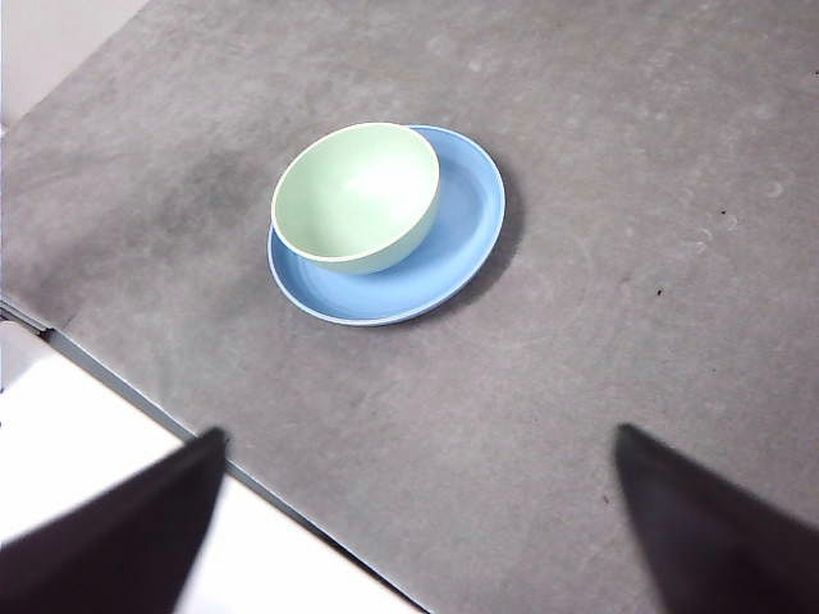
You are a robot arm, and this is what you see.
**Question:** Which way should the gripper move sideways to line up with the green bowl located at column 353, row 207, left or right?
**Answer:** left

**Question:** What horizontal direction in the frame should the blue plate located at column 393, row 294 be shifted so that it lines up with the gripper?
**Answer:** right

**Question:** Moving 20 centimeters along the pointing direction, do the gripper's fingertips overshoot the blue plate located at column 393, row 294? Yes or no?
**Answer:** No

